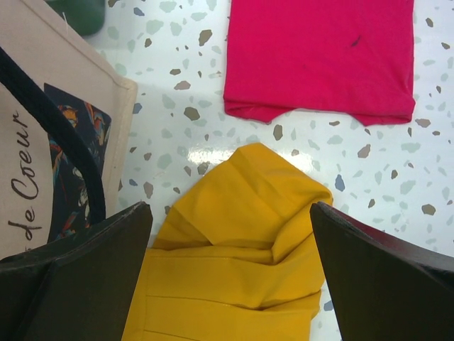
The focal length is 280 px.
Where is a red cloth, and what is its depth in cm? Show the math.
Position in the image: (314, 55)
Edge pixels: (227, 62), (413, 62)
Apparent size = 413 - 227 = 186 px
Actual size ≈ 24.0 cm
Depth = focal length × actual size / apparent size = 280 × 24.0 / 186 = 36.1 cm
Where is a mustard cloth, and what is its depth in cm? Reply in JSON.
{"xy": [232, 271], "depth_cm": 29.9}
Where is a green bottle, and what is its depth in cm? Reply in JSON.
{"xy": [84, 14], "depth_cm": 31.6}
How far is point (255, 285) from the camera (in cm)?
29.1
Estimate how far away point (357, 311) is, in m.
0.10
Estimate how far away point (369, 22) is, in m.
0.35
